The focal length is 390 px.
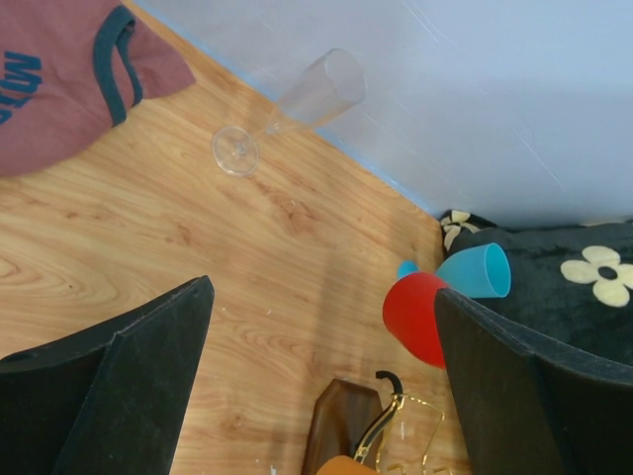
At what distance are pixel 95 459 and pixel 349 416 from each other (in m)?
0.517

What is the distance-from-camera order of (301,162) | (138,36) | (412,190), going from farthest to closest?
(412,190), (301,162), (138,36)

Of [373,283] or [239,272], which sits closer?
[239,272]

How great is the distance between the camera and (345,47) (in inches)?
18.48

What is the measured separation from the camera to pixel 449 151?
621 millimetres

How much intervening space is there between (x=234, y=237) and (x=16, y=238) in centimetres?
22.0

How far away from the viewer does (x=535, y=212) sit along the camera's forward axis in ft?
2.443

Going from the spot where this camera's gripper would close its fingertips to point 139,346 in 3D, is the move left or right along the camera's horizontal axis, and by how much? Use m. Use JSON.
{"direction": "left", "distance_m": 0.044}

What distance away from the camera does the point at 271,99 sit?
22.35 inches

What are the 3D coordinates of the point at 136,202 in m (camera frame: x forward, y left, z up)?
(0.417, 0.201, 0.042)

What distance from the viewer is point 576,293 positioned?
616mm

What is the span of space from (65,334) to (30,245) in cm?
8.8

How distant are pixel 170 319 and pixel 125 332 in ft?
0.072

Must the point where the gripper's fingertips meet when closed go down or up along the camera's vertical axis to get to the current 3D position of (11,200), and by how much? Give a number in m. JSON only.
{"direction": "up", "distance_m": 0.055}

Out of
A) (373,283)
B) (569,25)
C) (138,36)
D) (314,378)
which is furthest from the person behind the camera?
(373,283)

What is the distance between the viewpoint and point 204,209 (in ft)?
1.536

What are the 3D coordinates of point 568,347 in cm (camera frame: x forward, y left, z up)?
(8.7, -5.6, -2.4)

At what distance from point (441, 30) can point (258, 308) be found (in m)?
0.392

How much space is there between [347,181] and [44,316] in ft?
1.489

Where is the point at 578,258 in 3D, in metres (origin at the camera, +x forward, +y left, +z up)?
(0.637, -0.426, -0.030)

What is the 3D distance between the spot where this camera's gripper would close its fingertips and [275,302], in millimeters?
374

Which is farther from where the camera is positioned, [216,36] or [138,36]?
[216,36]

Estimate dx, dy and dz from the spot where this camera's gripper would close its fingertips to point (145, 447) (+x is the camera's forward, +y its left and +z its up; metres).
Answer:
(-0.052, 0.044, -0.034)

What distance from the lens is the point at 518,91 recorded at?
48.6cm

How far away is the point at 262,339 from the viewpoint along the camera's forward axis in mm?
490

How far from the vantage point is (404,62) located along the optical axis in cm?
47.6

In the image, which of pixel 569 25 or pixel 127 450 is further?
pixel 569 25
